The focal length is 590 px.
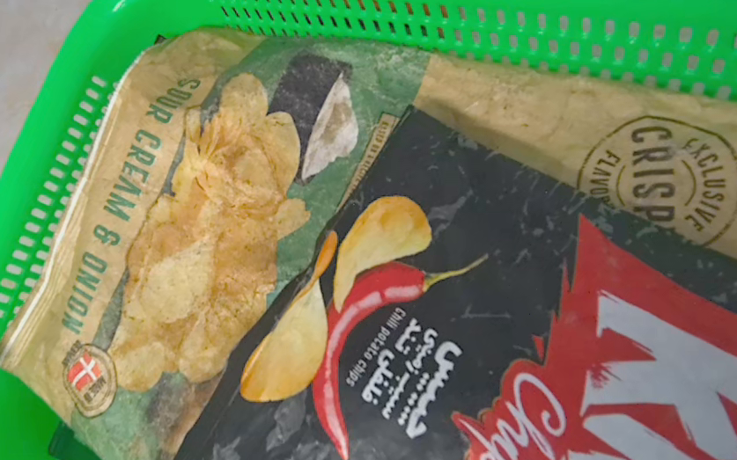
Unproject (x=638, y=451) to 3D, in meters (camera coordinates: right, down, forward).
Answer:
(0.068, 0.053, 0.170)

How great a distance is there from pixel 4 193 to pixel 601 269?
0.863ft

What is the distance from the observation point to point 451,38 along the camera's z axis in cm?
24.1

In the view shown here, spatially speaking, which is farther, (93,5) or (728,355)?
(93,5)

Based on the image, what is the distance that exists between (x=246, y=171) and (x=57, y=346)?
114 millimetres

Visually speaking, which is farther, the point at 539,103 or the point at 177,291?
the point at 177,291

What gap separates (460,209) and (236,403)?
0.334 ft

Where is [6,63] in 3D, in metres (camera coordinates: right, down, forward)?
(-0.306, -0.130, 0.450)

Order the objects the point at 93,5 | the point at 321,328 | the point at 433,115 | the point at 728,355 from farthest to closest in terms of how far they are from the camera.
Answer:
the point at 93,5, the point at 433,115, the point at 321,328, the point at 728,355

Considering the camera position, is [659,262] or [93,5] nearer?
[659,262]

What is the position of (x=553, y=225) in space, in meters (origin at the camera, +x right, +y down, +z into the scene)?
(0.055, -0.002, 0.196)

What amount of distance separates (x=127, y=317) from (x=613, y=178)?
7.64 inches

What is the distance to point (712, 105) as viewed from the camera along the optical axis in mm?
202

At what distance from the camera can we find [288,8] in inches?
10.46

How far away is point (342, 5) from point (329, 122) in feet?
0.16

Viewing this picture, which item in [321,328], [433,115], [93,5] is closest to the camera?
[321,328]

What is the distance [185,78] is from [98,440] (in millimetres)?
153

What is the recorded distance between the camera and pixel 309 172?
0.24 m

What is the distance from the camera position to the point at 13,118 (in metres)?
0.43

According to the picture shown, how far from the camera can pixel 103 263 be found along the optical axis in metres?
0.25

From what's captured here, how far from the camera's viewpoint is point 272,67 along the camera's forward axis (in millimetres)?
253

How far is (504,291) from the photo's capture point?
192 millimetres

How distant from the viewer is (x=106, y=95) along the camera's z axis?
290 millimetres
